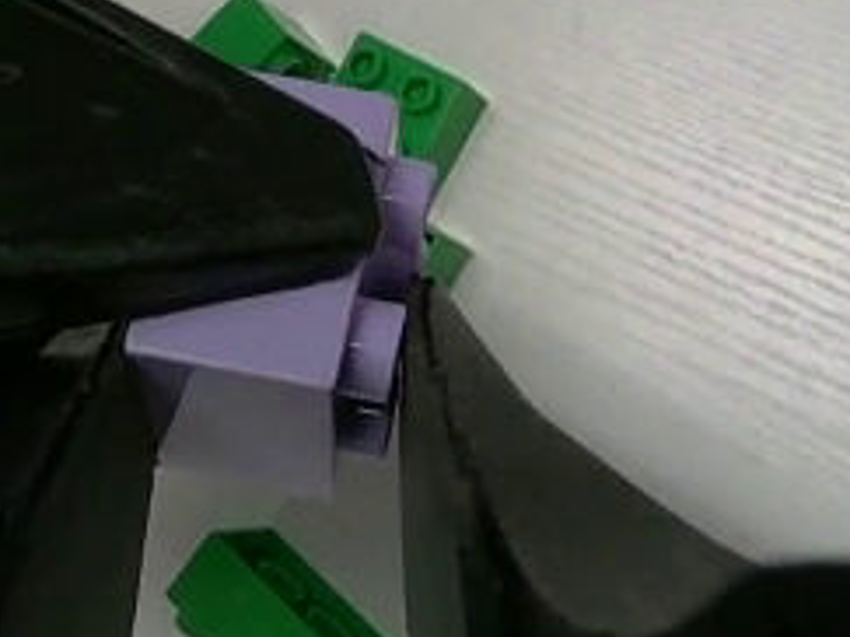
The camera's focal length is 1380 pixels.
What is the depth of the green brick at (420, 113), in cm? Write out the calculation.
True span ≈ 3.4 cm
Edge pixels: (342, 71), (465, 137)
Apparent span = sqrt((465 - 342)^2 + (137 - 71)^2) = 140 px
Depth = focal length * true span / apparent span = 1380 * 3.4 / 140 = 33.5 cm
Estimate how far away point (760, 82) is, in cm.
31.7
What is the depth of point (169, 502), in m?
0.354
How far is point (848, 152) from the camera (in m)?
0.306
